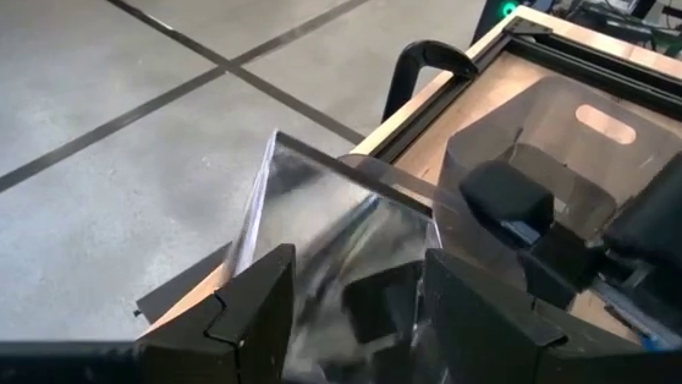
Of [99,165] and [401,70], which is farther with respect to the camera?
[99,165]

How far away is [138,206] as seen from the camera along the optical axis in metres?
1.473

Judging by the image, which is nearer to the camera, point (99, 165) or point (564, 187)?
point (564, 187)

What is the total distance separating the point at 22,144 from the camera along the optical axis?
63.26 inches

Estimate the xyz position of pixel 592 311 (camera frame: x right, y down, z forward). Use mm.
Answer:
(205, 97, 322)

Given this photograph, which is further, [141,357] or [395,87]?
[395,87]

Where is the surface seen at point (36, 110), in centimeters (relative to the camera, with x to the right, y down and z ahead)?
(-137.7, -36.7, 174.5)

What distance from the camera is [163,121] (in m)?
1.789

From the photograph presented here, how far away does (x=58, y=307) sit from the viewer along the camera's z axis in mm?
1199

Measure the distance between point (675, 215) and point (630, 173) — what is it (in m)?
0.277

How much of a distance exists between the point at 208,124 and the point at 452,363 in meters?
1.867

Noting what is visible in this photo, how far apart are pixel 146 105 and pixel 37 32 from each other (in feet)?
3.109

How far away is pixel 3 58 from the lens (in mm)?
1973

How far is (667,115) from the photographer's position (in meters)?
0.530

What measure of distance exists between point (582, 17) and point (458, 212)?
2.521 meters

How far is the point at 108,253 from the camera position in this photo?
1337mm

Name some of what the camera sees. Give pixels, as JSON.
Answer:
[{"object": "clear jewel case", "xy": [330, 220]}]

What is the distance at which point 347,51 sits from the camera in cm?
236.1
